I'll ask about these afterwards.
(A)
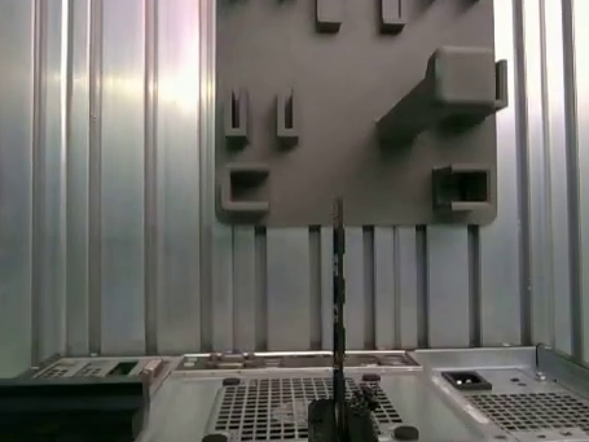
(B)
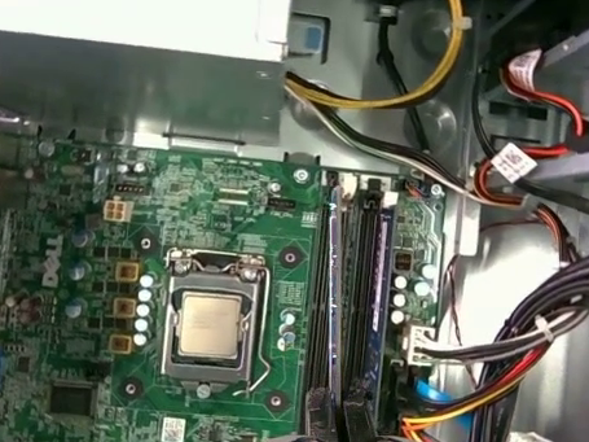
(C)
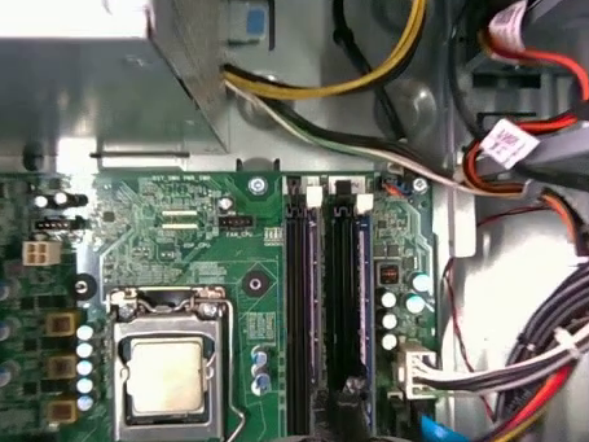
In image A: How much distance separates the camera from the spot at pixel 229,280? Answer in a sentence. The camera is 37.3 cm from the spot at pixel 229,280.
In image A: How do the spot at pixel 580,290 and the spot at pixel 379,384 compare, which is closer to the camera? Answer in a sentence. Pretty sure it's the spot at pixel 379,384.
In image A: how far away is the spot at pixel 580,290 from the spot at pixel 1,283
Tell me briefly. About 42.5 cm, straight-line.
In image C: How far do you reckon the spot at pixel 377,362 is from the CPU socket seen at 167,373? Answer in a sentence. They're about 9.0 cm apart.
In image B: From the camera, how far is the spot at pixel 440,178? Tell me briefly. Approximately 26.5 cm.
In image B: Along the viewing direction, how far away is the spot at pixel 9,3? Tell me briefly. 12.7 cm, roughly.
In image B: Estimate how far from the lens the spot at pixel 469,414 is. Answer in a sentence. I'd say 23.6 cm.
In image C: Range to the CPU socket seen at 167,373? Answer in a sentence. It's about 22.1 cm away.
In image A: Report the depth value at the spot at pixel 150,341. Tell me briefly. Somewhere near 37.2 cm.
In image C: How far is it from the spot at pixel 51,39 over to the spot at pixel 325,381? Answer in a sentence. I get 17.2 cm.
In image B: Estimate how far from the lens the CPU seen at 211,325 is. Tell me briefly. 26.4 cm, roughly.
